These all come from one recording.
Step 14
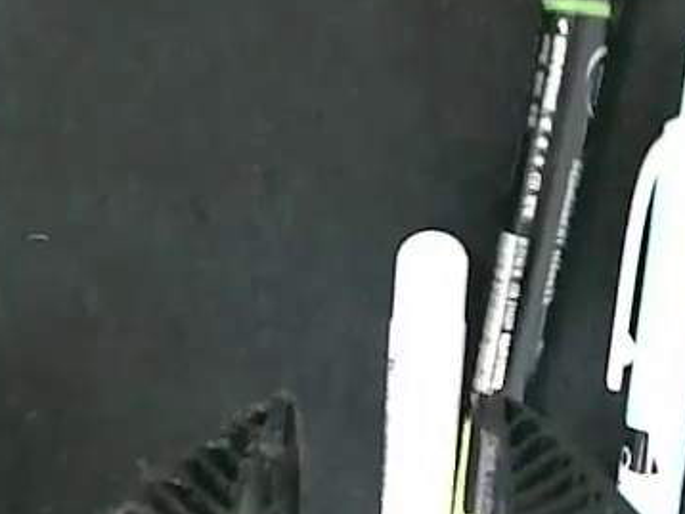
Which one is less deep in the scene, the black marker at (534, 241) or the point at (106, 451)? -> the black marker at (534, 241)
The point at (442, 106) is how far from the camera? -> ~0.144 m
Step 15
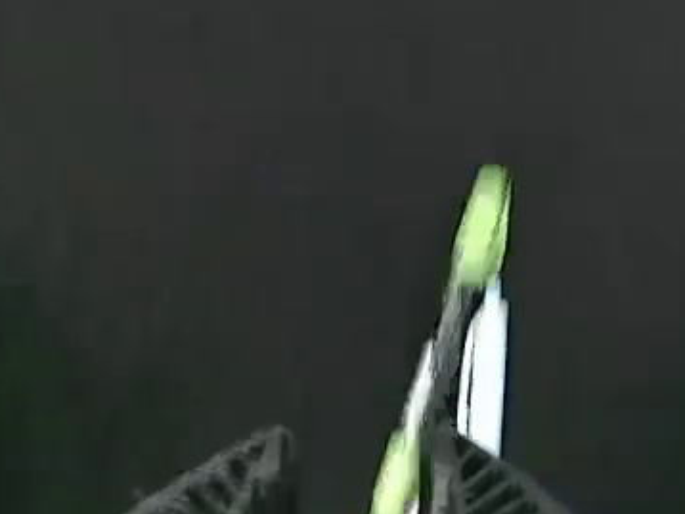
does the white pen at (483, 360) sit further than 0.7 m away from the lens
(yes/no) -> no
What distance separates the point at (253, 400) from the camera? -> ~0.284 m
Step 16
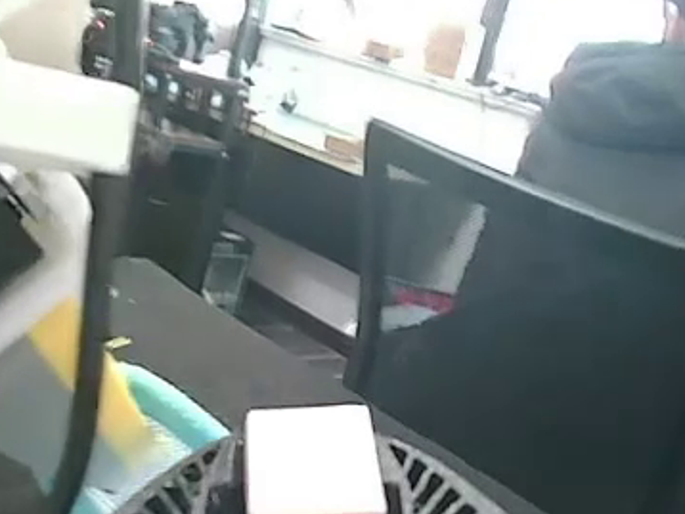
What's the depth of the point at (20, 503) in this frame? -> ~0.391 m
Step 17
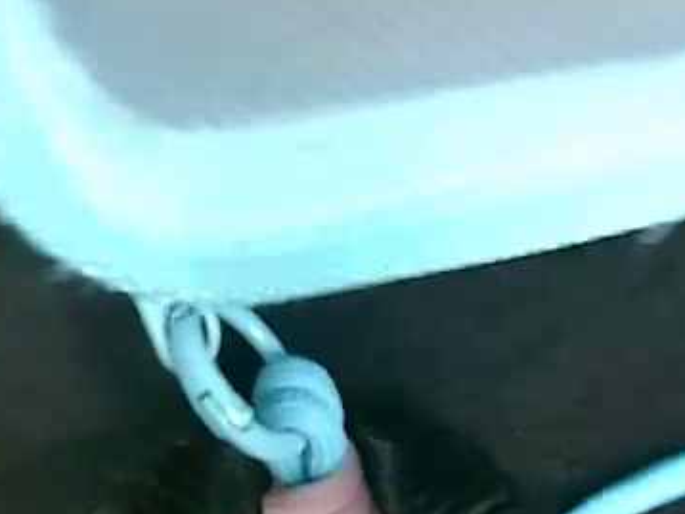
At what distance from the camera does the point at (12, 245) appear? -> ~0.106 m
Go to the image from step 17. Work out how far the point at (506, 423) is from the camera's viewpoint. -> ~0.127 m
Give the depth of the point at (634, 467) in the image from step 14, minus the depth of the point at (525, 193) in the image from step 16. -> -0.535 m
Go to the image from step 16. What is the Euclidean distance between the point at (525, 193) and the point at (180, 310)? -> ~0.282 m
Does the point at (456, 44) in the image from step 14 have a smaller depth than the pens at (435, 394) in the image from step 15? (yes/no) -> yes
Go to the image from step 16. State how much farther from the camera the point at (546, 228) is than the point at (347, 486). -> ~0.568 m
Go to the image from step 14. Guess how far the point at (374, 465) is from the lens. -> ~0.161 m
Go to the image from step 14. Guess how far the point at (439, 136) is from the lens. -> ~0.145 m
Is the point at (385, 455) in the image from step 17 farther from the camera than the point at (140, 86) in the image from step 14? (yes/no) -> no
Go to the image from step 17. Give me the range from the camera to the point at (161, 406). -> ~0.118 m
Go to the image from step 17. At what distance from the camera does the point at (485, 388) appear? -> ~0.123 m
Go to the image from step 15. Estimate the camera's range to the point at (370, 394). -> ~0.286 m
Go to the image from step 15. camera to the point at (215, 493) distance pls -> ~0.110 m
